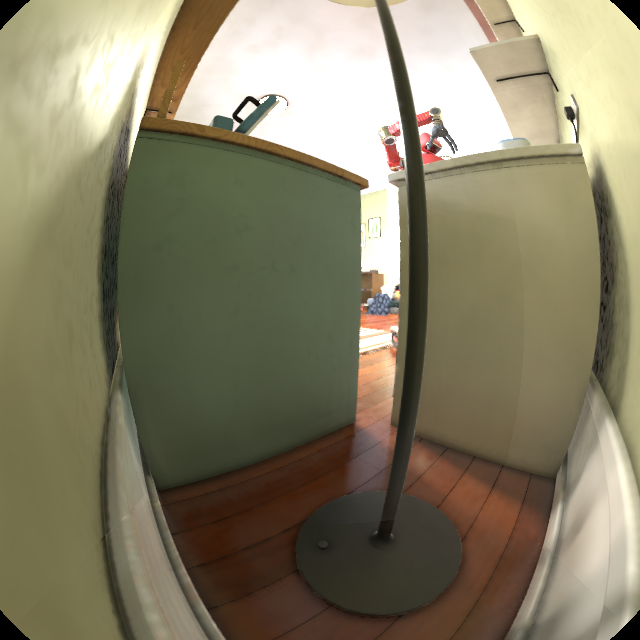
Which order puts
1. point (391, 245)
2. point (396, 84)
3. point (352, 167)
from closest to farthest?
point (396, 84), point (352, 167), point (391, 245)

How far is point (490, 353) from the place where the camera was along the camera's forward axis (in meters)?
0.51

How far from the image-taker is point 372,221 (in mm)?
5201

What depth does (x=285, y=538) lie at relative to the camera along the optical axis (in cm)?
33.2

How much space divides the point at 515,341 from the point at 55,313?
712mm

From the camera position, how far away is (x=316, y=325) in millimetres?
633

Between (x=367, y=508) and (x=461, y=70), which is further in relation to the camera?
(x=461, y=70)

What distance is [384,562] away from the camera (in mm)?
260

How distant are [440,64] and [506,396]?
9.002ft

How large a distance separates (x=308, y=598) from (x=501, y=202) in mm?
815

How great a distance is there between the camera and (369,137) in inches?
115.95

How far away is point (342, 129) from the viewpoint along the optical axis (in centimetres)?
278.5

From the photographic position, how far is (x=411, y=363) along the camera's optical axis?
0.26 metres

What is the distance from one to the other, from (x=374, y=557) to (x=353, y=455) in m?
0.32

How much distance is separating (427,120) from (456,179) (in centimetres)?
94.8

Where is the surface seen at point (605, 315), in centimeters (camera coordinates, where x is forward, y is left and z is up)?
(33.2, -64.7, 1.0)

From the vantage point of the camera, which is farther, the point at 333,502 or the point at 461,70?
the point at 461,70

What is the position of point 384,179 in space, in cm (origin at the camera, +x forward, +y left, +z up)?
(438.8, -123.6, 269.2)

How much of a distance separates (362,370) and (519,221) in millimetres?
1025

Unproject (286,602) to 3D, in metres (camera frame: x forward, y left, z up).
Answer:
(0.203, 0.046, -0.388)

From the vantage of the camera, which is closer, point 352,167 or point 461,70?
point 461,70

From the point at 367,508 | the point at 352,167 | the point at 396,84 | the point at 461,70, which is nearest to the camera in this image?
the point at 396,84

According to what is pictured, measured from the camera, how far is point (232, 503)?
0.41 m
